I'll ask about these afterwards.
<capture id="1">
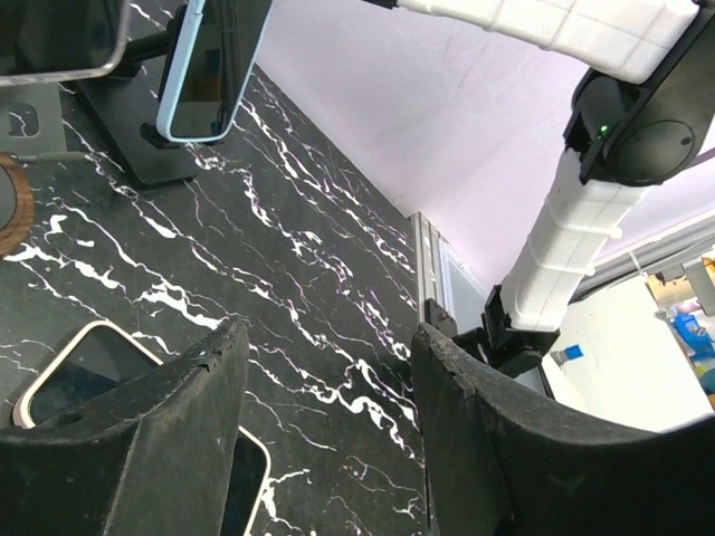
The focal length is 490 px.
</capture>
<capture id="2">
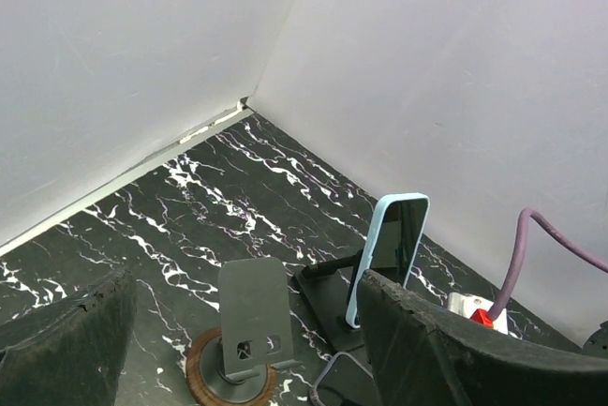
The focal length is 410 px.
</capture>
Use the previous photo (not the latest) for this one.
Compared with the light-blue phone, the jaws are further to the right in the image.
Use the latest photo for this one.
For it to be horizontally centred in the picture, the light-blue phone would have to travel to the left.
